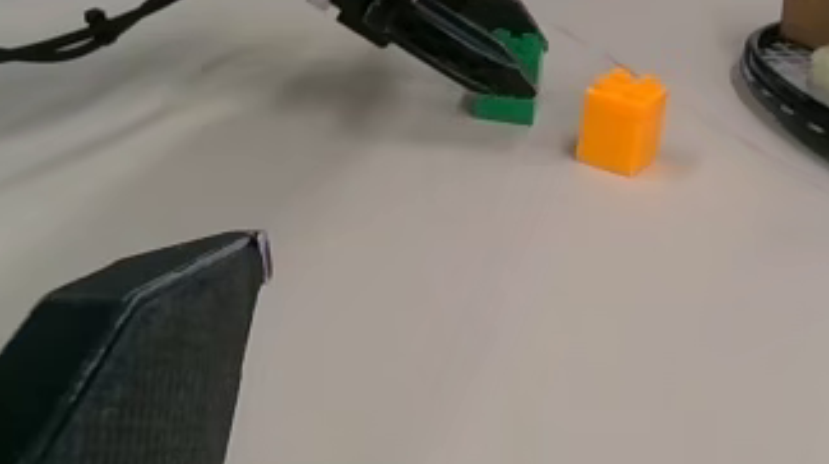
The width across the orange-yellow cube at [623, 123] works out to 1.5 in.
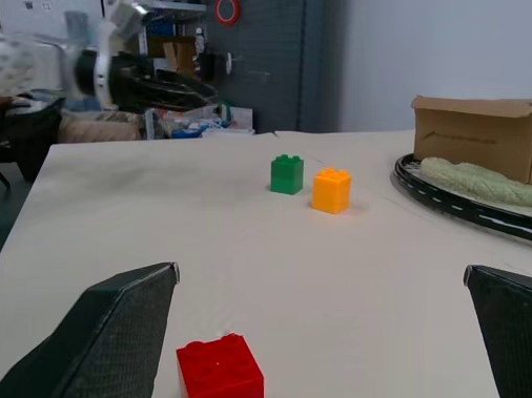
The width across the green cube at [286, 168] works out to 1.6 in.
